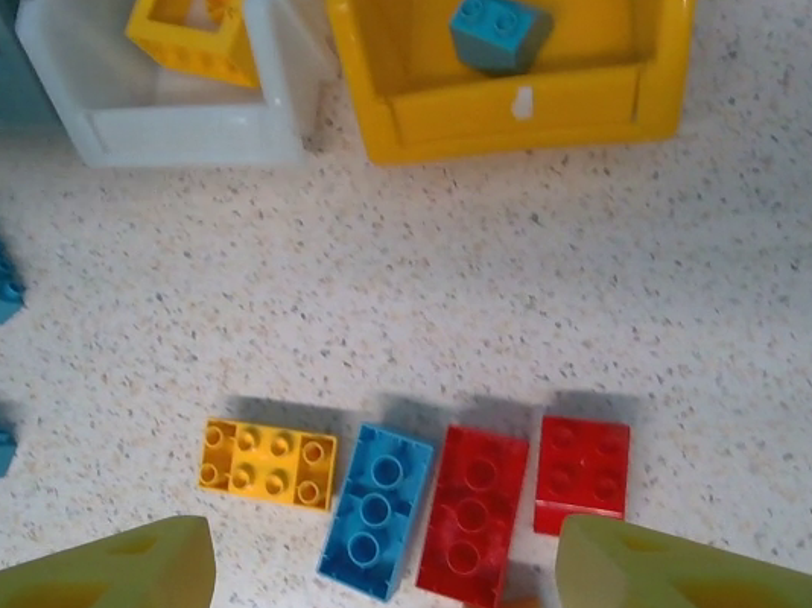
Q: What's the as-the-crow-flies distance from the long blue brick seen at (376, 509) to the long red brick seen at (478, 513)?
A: 4.1 cm
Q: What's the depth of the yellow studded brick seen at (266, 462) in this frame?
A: 25.6 cm
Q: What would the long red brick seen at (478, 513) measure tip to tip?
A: 6.4 cm
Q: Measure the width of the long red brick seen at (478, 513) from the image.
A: 3.2 cm
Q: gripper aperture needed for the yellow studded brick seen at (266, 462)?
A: 3.2 cm
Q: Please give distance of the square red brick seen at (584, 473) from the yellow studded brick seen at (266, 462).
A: 12.9 cm
